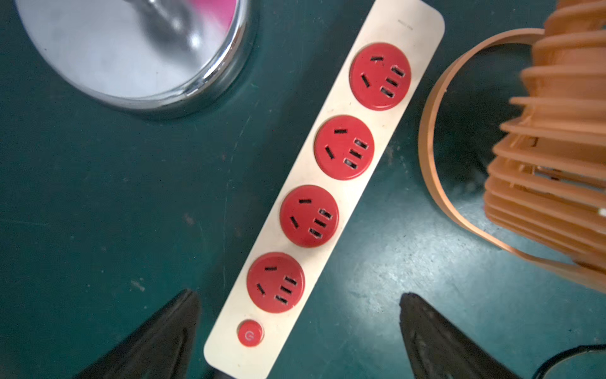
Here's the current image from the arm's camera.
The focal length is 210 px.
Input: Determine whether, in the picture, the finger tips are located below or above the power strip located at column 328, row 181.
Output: below
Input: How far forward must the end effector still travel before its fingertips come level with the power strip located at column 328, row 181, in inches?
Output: approximately 2.1 in
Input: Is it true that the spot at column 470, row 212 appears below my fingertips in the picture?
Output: no
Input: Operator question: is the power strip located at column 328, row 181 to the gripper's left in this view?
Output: no
